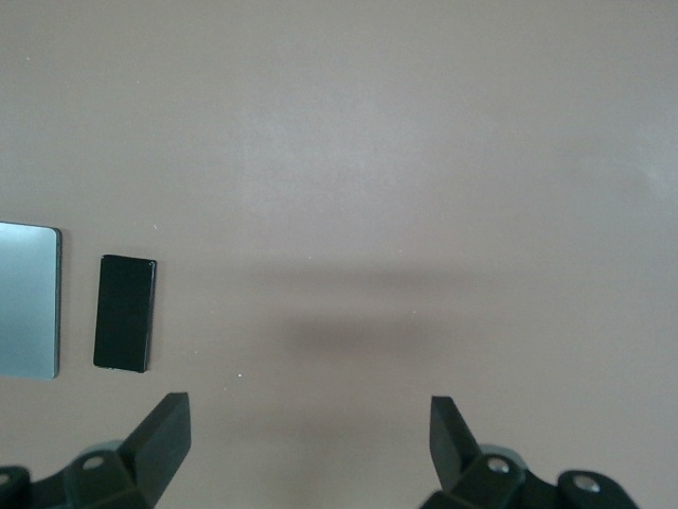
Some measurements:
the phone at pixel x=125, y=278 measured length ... 154 millimetres
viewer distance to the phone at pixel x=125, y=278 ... 551 millimetres
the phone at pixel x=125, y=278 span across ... 74 millimetres
